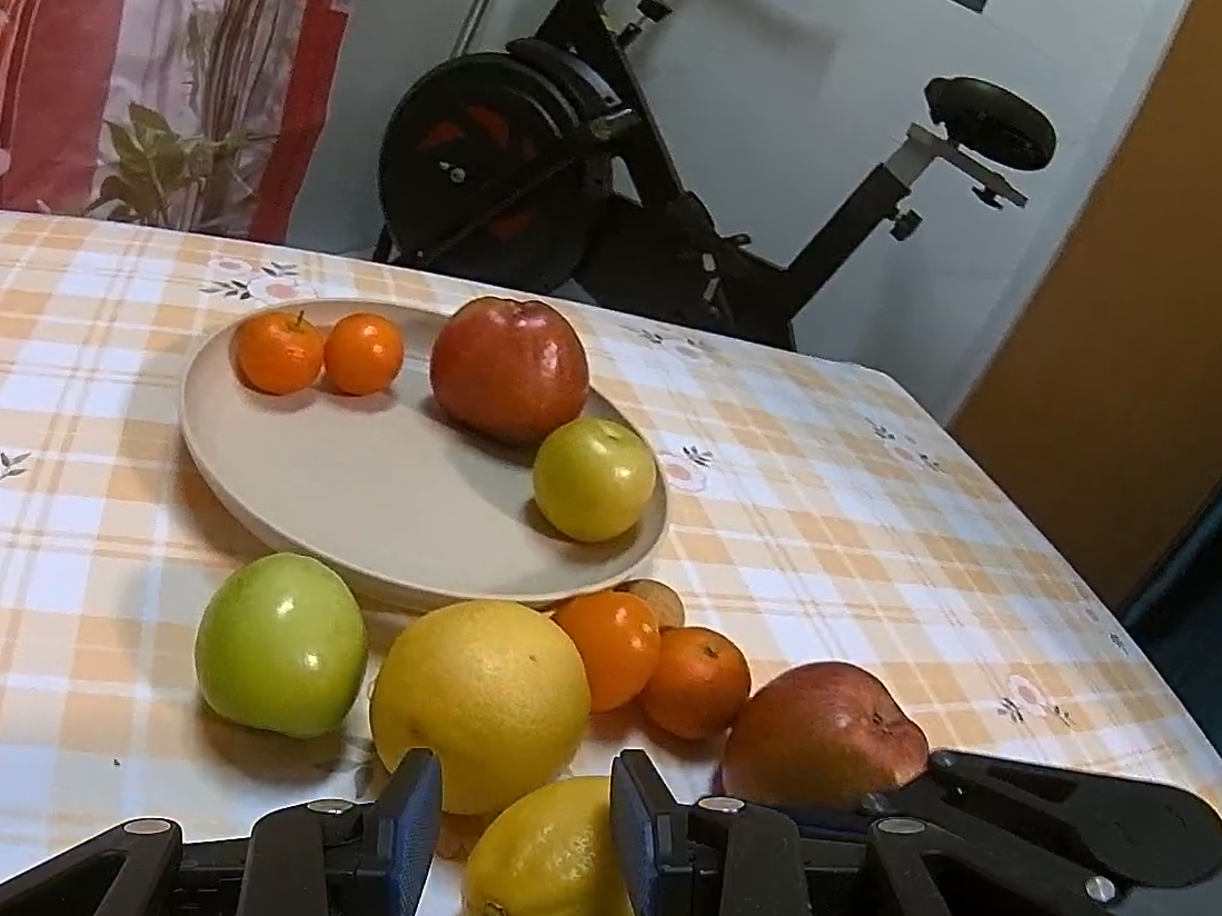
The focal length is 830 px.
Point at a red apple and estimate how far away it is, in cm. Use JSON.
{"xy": [823, 734], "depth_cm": 21.8}
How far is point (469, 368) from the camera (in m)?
0.333
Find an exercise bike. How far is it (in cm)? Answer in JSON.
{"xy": [651, 145], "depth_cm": 119.3}
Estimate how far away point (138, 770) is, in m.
0.197
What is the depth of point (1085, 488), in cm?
79.0
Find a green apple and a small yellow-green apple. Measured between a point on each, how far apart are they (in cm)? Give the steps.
Green apple: pixel (280, 645), depth: about 19.4 cm
Small yellow-green apple: pixel (595, 478), depth: about 30.3 cm
Gap in the image plane: about 10.0 cm
Depth gap = 30.3 - 19.4 = 10.9 cm
Straight-line distance = sqrt(gap in the image plane^2 + depth gap^2) = sqrt(10.0^2 + 10.9^2) = 14.8 cm
